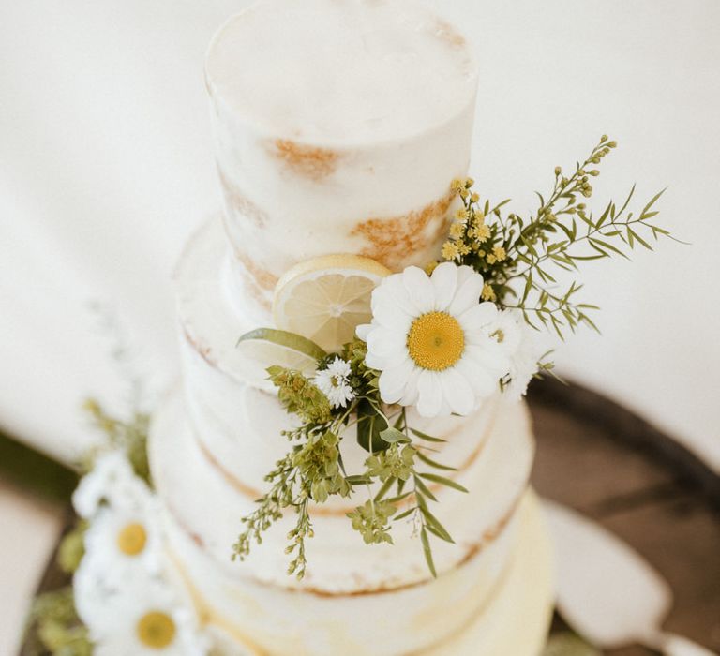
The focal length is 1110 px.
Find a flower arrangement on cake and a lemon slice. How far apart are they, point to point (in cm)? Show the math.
Flower arrangement on cake: at (425, 349), depth ~ 47.8 cm
Lemon slice: at (327, 298), depth ~ 50.9 cm
Offset across the image ~ 4.9 cm
Depth offset = 50.9 - 47.8 = 3.1 cm
Total distance = sqrt(offset across the image**2 + depth offset**2) = sqrt(4.9**2 + 3.1**2) = 5.8 cm
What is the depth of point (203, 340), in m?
0.568
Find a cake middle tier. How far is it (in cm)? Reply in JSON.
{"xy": [332, 528], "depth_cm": 59.9}
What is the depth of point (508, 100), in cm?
77.9
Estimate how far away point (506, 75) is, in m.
0.763
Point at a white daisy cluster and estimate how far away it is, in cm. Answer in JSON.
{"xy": [443, 341], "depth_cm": 48.1}
